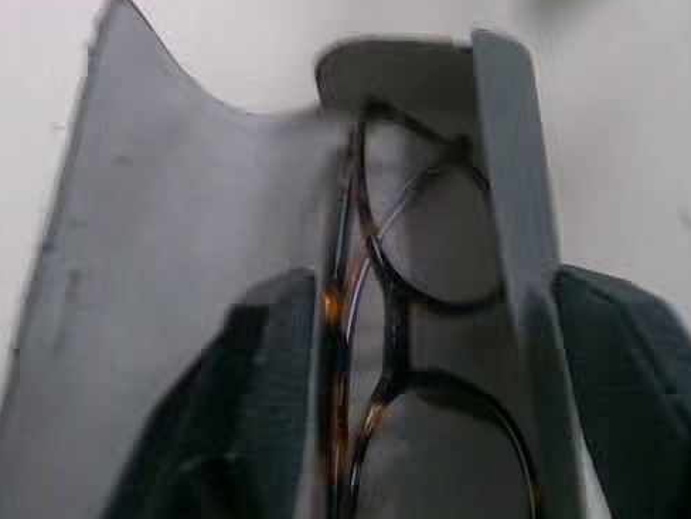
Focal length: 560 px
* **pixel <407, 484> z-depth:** 12.1 cm.
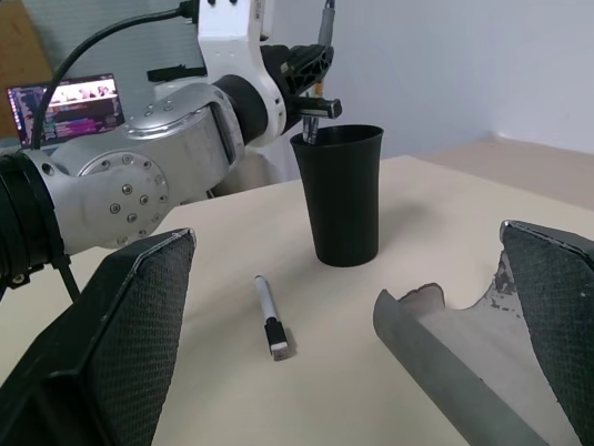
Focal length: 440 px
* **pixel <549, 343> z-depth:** 8.1 cm.
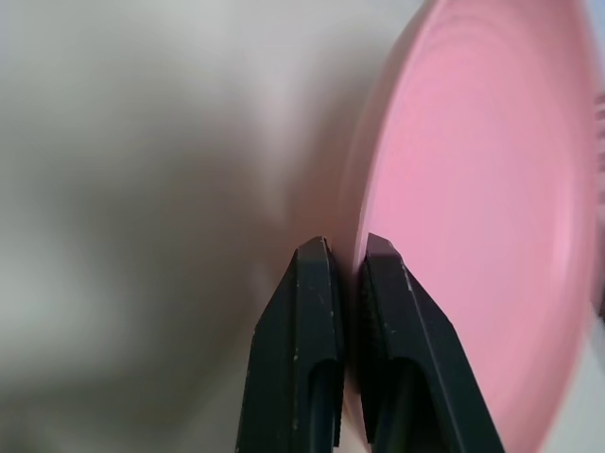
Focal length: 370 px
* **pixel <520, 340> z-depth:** 18.5 cm.
